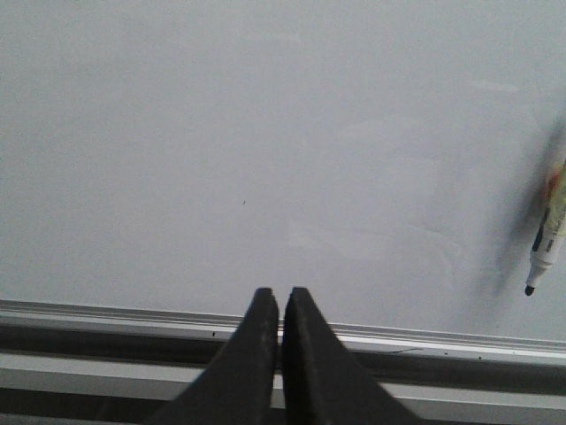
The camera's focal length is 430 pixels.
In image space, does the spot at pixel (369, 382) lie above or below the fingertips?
below
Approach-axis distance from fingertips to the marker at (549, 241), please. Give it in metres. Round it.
approximately 0.14 m
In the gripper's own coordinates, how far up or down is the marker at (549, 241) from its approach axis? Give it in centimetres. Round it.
5 cm down
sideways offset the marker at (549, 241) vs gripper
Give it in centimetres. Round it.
16 cm right
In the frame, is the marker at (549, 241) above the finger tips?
yes
